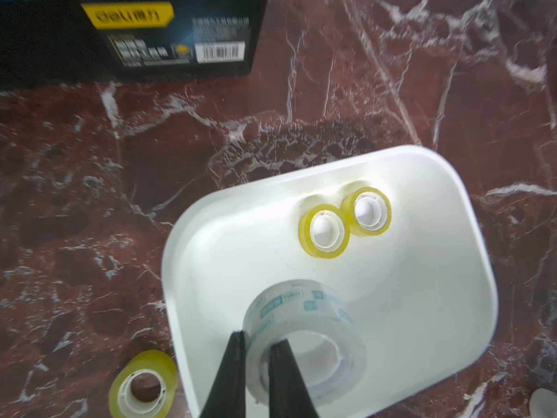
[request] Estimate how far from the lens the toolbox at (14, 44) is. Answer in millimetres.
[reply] 144
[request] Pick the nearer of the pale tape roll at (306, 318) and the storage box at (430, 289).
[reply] pale tape roll
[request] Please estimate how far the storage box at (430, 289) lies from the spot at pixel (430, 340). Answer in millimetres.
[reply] 50
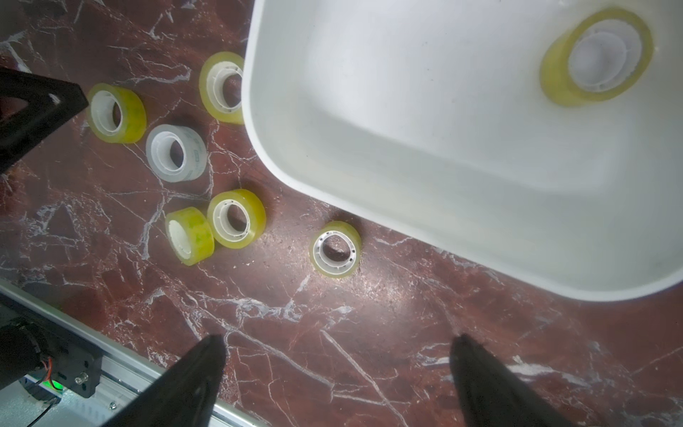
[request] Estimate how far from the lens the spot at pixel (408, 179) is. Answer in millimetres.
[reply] 186
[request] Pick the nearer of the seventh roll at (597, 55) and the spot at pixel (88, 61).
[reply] seventh roll at (597, 55)
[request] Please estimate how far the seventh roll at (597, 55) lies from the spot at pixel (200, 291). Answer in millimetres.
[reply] 366
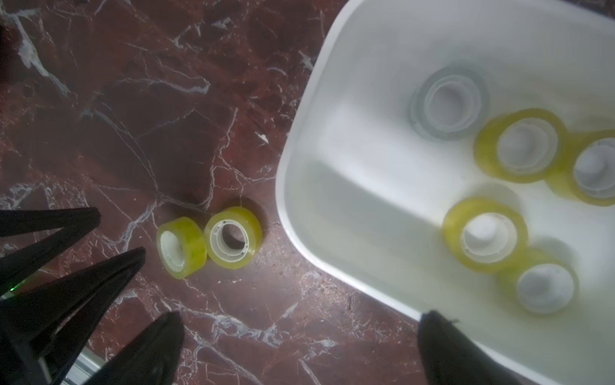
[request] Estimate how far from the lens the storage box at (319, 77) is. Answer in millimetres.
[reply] 137
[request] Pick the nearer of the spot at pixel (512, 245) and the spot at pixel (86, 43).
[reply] spot at pixel (512, 245)
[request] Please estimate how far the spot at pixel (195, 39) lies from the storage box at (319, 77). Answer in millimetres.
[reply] 139
